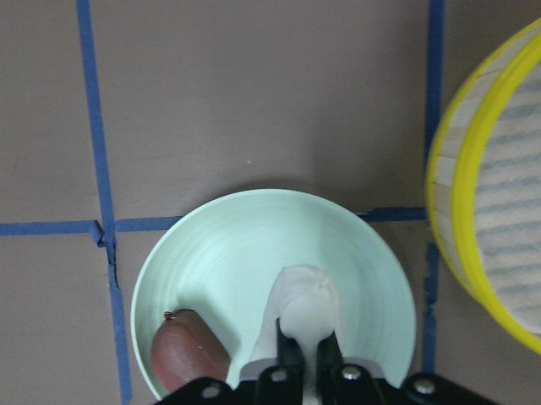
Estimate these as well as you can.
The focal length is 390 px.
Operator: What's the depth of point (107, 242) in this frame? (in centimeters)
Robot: Maybe 30.7 centimeters.
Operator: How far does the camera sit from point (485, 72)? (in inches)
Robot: It's 9.1 inches away.
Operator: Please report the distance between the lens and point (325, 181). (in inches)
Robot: It's about 11.1 inches away.
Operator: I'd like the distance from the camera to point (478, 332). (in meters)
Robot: Looks like 0.287 meters.
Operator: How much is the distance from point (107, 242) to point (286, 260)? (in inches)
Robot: Roughly 5.6 inches in a straight line.
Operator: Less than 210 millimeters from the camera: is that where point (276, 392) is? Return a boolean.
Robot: true
